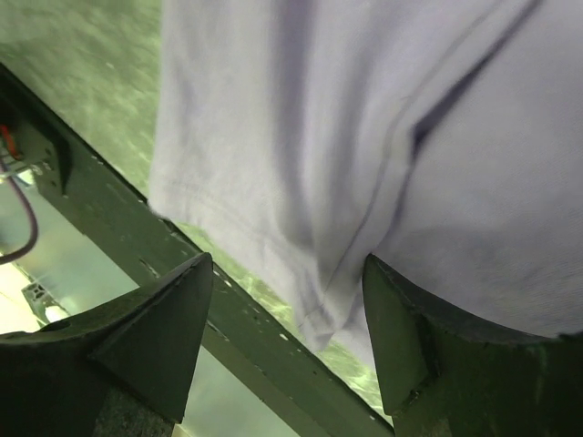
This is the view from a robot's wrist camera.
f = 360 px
- whats closer to the camera pixel (465, 174) or pixel (82, 200)
= pixel (465, 174)
- What is the depth value of pixel (377, 357), in inches? No need to be exact. Number only.
= 5
- Estimate the distance from the camera to pixel (436, 220). In inches, please. No need to be exact. Number only.
= 5
- distance from camera to pixel (134, 78), in inches? No need to be exact. Number only.
= 7
- What's nearer the camera in this picture, pixel (375, 198) or pixel (291, 274)?
= pixel (375, 198)
